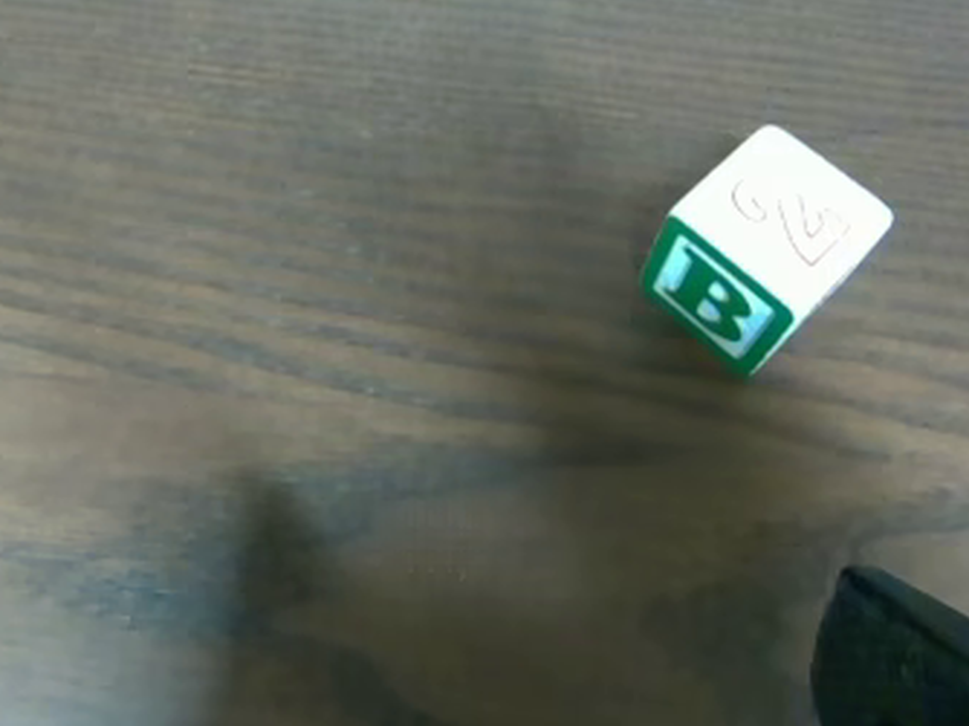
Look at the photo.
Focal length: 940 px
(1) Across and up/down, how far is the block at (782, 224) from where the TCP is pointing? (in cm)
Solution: right: 7.5cm, up: 0.6cm
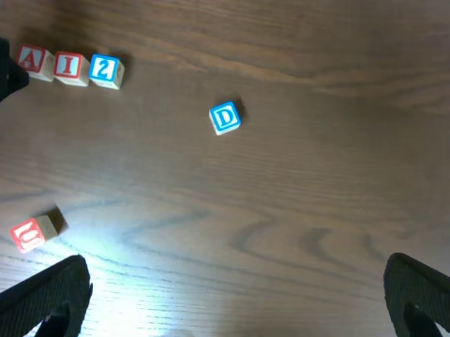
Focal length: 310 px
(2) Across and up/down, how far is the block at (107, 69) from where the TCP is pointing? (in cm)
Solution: left: 14.8cm, up: 2.8cm
